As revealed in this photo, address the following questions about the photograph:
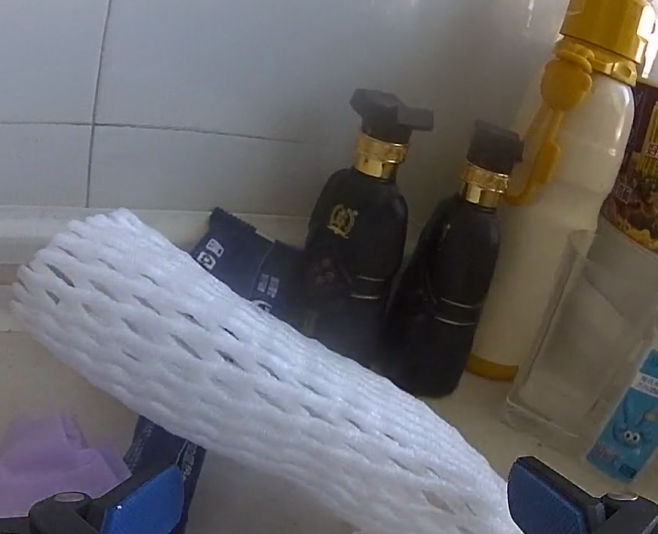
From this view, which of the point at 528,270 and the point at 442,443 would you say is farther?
the point at 528,270

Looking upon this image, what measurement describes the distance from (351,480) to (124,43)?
23.2cm

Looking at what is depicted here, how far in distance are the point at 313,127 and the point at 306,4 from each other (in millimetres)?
71

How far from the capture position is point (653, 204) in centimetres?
31.2

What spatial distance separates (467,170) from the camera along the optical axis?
28.2cm

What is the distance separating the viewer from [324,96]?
0.307 m

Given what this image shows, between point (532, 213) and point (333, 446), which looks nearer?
point (333, 446)

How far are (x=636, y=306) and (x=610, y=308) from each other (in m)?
0.016

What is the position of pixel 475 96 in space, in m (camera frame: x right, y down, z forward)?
(0.089, -0.107, 0.333)

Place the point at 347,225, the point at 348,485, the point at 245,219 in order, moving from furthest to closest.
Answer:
the point at 245,219
the point at 347,225
the point at 348,485

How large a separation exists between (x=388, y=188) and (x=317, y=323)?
0.263 ft

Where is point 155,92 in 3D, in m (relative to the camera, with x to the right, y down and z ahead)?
(-0.089, -0.092, 0.276)

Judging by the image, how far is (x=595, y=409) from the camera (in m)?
0.273

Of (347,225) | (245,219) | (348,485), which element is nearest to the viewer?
(348,485)

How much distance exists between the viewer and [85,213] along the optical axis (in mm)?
291

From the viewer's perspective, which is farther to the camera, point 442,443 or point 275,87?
point 275,87

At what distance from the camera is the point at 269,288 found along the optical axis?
0.293 meters

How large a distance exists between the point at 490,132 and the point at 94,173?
0.206 meters

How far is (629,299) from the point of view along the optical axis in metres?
0.282

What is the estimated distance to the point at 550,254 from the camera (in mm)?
294

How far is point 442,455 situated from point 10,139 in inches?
10.08

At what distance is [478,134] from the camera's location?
0.905 ft

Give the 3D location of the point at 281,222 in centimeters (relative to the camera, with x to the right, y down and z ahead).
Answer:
(-2.8, -2.6, 33.2)
